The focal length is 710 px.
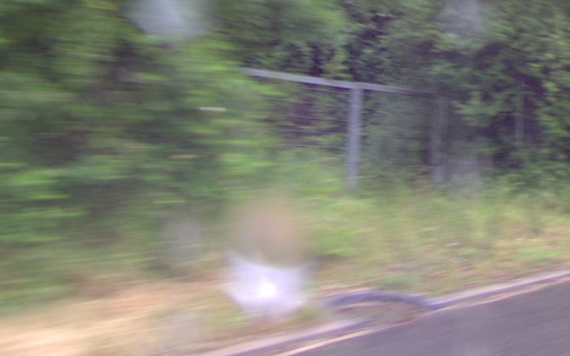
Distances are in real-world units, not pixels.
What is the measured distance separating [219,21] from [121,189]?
4.98ft

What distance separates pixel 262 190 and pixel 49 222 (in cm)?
269

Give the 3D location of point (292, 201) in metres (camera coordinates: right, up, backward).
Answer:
(0.10, -0.23, -7.78)

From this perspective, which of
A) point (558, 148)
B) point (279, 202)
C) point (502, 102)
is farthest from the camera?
point (502, 102)

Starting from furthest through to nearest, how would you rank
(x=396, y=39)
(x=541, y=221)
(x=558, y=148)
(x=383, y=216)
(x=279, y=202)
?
1. (x=396, y=39)
2. (x=558, y=148)
3. (x=383, y=216)
4. (x=541, y=221)
5. (x=279, y=202)

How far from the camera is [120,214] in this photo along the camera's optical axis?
216 inches

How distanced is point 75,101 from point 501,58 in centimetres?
815

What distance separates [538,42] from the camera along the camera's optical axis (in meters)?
9.82

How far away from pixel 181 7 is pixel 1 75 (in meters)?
1.38

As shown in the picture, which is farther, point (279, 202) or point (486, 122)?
point (486, 122)

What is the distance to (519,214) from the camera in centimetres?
881

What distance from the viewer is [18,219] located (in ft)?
16.0

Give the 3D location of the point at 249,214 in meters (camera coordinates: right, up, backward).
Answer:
(-0.31, -0.32, -6.80)

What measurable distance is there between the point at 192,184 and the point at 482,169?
7485mm

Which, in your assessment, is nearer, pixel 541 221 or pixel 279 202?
pixel 279 202

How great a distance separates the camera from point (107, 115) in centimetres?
607

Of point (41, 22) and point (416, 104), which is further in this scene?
point (416, 104)

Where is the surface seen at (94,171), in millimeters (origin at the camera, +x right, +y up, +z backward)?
(-1299, 51, -5072)

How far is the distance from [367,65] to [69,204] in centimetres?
1204

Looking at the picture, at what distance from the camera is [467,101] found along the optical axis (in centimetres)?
1151

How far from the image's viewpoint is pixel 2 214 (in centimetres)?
497

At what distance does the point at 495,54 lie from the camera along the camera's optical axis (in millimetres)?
11761

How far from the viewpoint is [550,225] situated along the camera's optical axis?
856 centimetres
